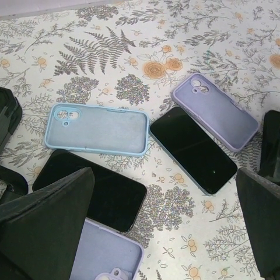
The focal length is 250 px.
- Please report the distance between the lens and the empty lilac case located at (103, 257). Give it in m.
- approximately 0.321 m
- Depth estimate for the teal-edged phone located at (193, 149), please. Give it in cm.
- approximately 39.7 cm
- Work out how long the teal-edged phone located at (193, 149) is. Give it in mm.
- approximately 145 mm
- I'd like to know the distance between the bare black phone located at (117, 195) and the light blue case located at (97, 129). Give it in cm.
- approximately 10.9 cm
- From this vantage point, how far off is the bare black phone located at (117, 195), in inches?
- approximately 13.8 in
